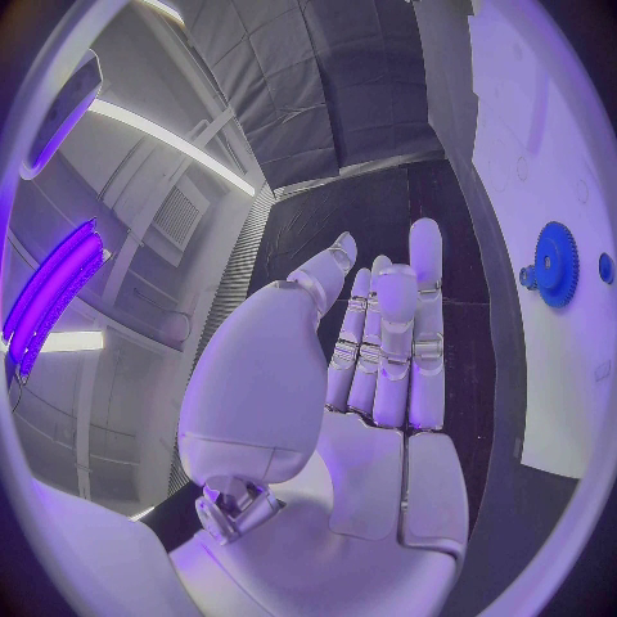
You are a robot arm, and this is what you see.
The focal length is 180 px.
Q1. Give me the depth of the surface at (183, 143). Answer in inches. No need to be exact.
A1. About 37 in from the camera.

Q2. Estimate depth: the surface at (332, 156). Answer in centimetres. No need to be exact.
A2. Looks like 103 cm.

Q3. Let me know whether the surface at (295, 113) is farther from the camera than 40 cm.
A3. yes

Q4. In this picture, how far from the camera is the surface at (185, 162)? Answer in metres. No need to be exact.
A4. The camera is 1.18 m from the surface at (185, 162).

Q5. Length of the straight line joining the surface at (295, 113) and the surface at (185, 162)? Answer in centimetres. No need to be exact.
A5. That's roughly 116 cm.

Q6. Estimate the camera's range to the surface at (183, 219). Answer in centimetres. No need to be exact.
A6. Close to 154 cm.

